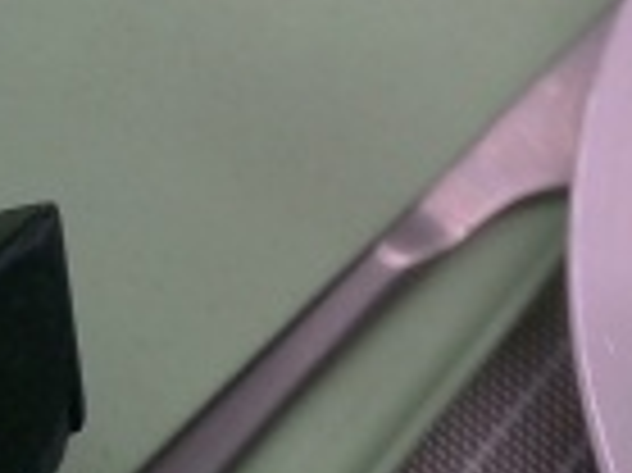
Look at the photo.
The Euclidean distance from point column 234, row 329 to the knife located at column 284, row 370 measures thirteen millimetres.
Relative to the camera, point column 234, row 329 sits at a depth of one hundred eighty-eight millimetres.
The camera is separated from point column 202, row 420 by one hundred eighty-three millimetres.
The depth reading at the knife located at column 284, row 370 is one hundred eighty-two millimetres.
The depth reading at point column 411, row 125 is one hundred ninety-two millimetres.
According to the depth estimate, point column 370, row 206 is one hundred eighty-nine millimetres from the camera.
